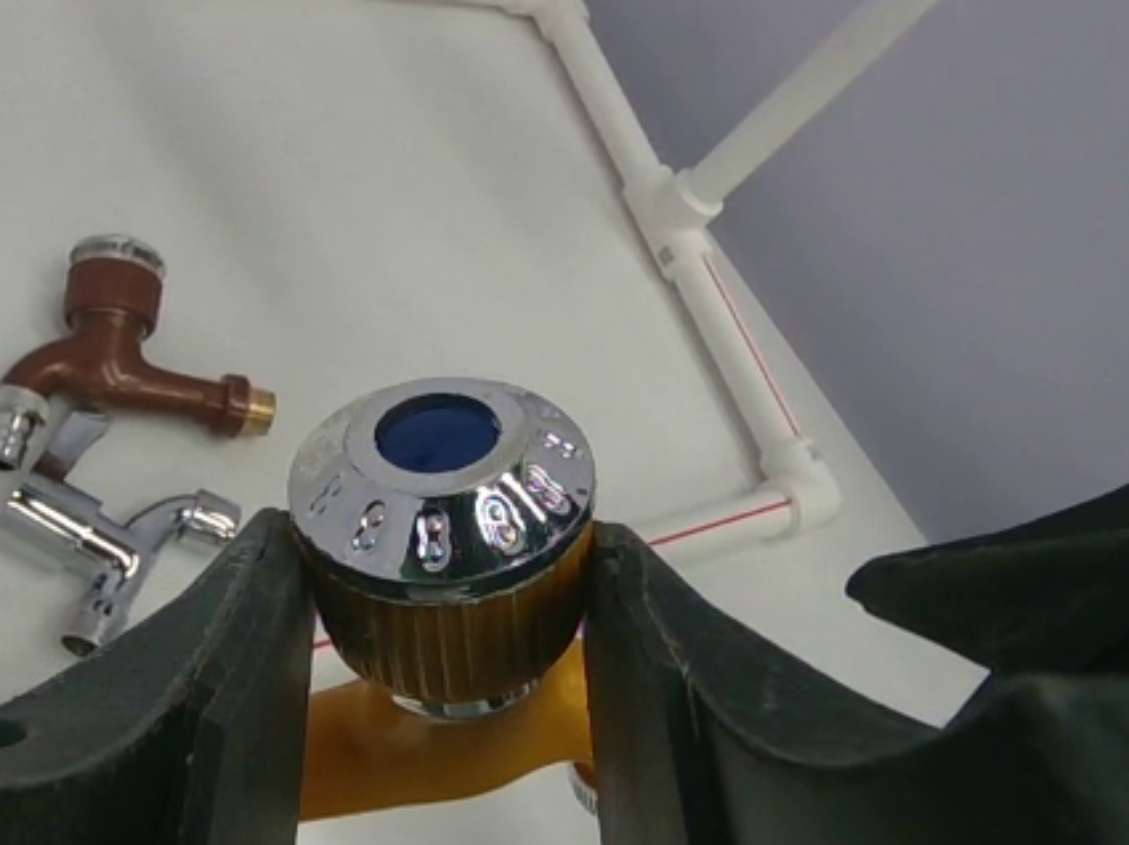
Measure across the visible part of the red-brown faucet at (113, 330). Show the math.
Actual size ≈ 7.1 cm
Opposite edges: (100, 236), (124, 407)
Apparent size = sqrt((124 - 100)^2 + (407 - 236)^2) = 173 px
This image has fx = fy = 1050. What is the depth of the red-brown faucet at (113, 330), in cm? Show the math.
Depth = focal length * actual size / apparent size = 1050 * 7.1 / 173 = 43.1 cm
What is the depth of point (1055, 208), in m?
0.602
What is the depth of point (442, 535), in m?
0.119
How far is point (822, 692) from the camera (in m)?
0.086
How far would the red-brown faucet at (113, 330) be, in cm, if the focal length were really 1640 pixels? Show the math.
Depth = focal length * actual size / apparent size = 1640 * 7.1 / 173 = 67.3 cm
